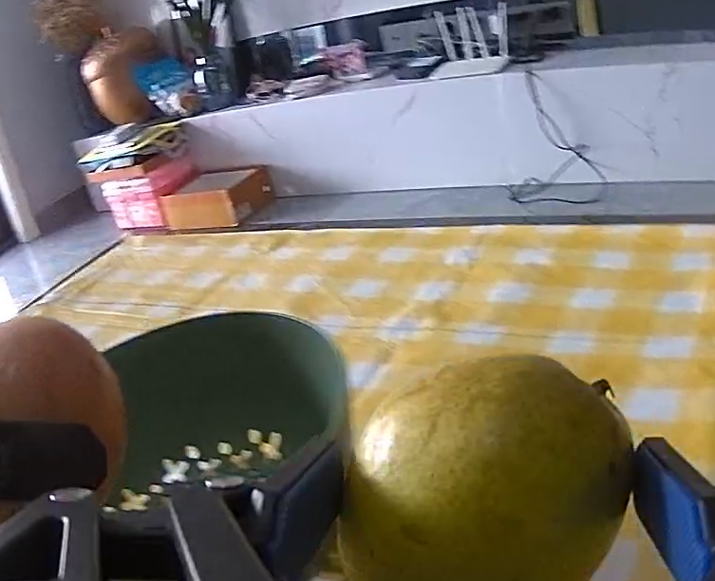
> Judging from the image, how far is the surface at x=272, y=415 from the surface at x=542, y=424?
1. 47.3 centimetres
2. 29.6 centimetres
2.
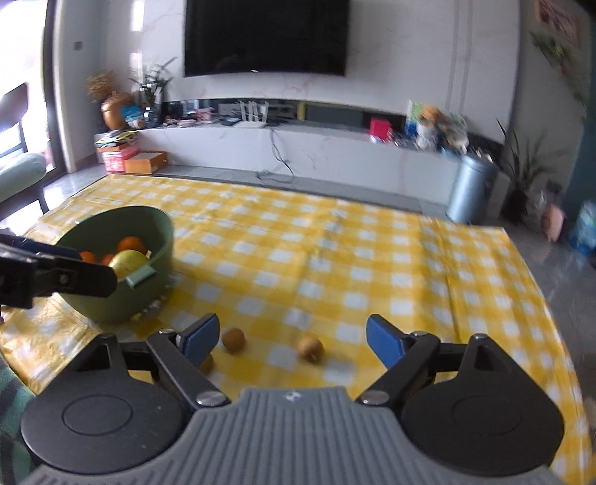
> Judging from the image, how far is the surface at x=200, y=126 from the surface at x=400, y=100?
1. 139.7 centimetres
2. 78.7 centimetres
1.
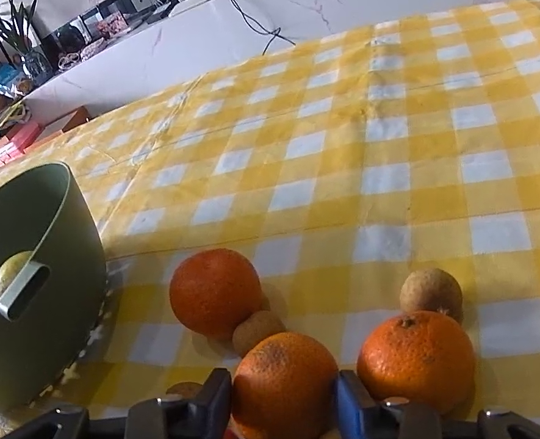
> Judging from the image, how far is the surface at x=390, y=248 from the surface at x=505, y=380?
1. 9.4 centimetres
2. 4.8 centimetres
1.
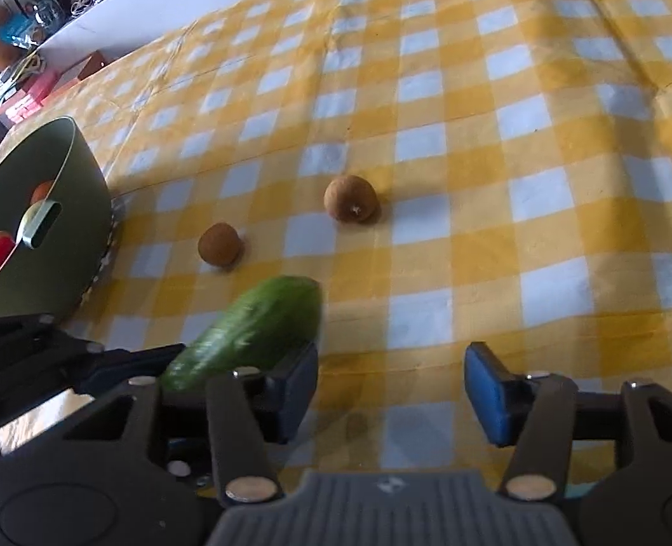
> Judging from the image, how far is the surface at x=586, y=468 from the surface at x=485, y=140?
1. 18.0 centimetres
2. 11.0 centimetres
1.
